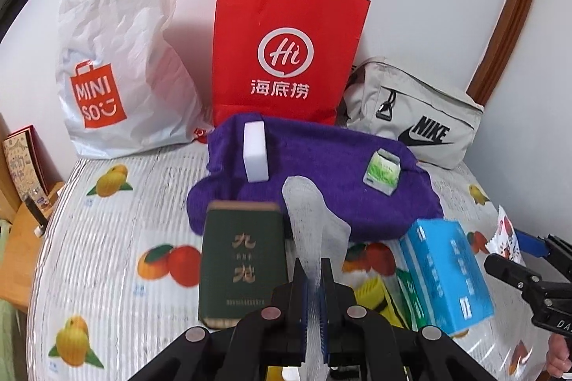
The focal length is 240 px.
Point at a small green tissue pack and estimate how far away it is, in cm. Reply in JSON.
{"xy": [383, 172], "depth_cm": 38.9}
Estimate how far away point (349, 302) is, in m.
0.08
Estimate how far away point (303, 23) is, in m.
0.28
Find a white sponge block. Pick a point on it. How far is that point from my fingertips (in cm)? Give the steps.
Where the fingertips would meet: at (310, 266), depth ≈ 13.1 cm
White sponge block: at (255, 150), depth ≈ 30.3 cm
Forward = object depth − fingertip depth = 30.3 − 13.1 = 17.2 cm
Right of the fingertips ≈ -7.1 cm
Down from the fingertips ≈ -10.3 cm
Total distance = √(forward² + right² + down²) = √(17.2² + (-7.1)² + (-10.3)²) = 21.3 cm
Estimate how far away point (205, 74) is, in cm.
40.4
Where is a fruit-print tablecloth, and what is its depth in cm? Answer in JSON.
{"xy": [117, 264], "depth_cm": 21.4}
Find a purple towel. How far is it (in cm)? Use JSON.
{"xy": [314, 166], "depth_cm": 39.3}
